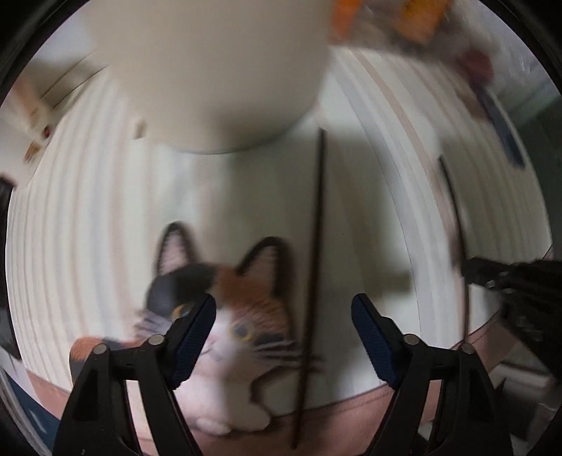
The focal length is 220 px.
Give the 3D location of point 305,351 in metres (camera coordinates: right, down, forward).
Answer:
(0.017, 0.086, 0.146)

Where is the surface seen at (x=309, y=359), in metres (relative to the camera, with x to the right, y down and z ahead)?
(0.021, 0.093, 0.145)

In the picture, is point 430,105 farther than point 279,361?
Yes

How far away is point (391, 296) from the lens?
0.155m

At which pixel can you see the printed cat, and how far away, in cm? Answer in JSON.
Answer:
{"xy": [225, 309], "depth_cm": 14.6}

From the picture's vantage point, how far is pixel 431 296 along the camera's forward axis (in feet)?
0.514

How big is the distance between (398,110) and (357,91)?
5.0cm

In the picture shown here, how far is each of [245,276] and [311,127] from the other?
0.138 metres

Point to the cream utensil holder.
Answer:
(225,70)

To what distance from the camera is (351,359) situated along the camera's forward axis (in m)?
0.147

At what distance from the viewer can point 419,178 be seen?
0.170 metres

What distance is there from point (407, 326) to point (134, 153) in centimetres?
29.8

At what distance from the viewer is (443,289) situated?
0.158m

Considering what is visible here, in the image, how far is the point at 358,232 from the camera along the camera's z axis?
0.524 feet

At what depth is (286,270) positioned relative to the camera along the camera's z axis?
15.3cm

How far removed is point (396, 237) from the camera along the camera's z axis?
0.161 meters
